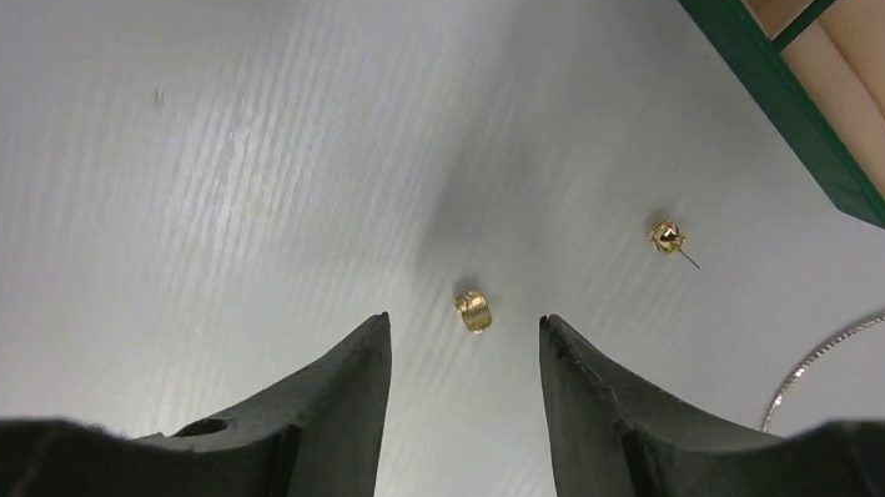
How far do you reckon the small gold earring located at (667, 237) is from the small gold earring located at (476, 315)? roughly 66 mm
